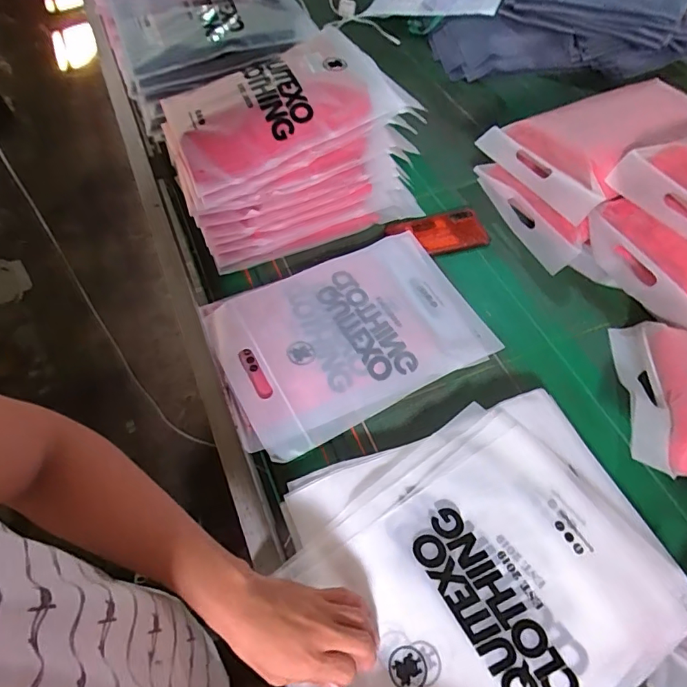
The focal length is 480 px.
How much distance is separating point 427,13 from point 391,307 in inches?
31.95

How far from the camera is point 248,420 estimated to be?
610 mm

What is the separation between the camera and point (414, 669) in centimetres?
45.4

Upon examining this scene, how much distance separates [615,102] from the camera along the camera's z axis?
748mm

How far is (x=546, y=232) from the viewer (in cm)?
78.0

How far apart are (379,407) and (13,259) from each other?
1902mm

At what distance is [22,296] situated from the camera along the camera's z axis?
1828mm

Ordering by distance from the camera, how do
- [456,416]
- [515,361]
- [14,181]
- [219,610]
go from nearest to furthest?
1. [219,610]
2. [456,416]
3. [515,361]
4. [14,181]

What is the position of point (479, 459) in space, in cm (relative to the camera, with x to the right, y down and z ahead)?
(15.8, 13.5, 55.9)

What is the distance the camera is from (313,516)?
53.3 centimetres

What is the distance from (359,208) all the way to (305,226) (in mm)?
92

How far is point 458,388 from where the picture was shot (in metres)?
0.652

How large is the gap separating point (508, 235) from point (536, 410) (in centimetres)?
34.6

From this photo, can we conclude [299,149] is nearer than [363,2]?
Yes

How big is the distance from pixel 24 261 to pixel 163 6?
1.505 metres

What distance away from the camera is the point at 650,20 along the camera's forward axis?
91.5 cm

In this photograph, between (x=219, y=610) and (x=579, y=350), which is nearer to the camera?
(x=219, y=610)

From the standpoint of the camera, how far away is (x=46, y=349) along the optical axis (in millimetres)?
1692

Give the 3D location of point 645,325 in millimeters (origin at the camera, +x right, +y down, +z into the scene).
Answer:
(428, -26, 681)

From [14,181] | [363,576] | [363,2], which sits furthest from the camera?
[14,181]

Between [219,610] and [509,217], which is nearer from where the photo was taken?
[219,610]

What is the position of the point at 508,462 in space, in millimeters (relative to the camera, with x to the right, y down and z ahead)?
(191, 138, 555)

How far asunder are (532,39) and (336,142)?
66.0cm
